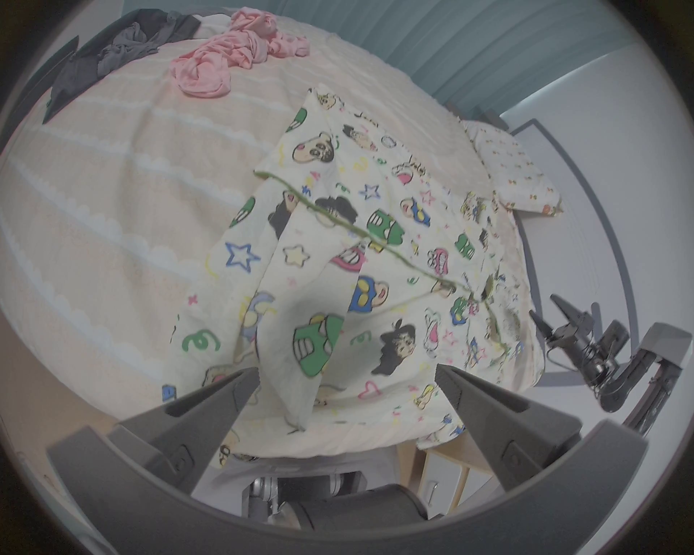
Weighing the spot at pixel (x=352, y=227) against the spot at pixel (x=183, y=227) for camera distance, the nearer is the spot at pixel (x=183, y=227).
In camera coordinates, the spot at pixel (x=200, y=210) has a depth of 123 mm.
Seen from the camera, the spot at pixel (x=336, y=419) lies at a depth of 130 mm.
